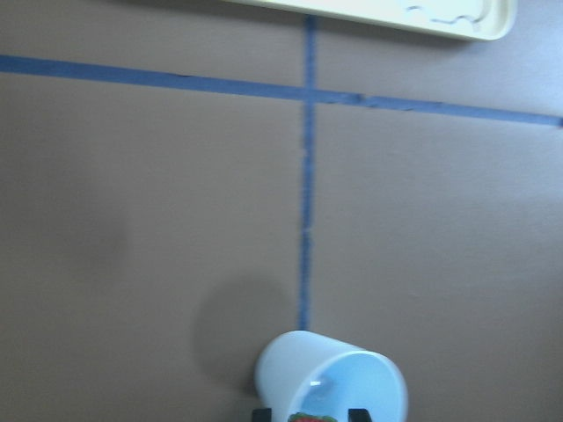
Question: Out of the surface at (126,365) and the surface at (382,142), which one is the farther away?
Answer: surface at (382,142)

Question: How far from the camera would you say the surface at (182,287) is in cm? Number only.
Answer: 27.8

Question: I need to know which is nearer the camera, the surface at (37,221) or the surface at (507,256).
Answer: surface at (37,221)

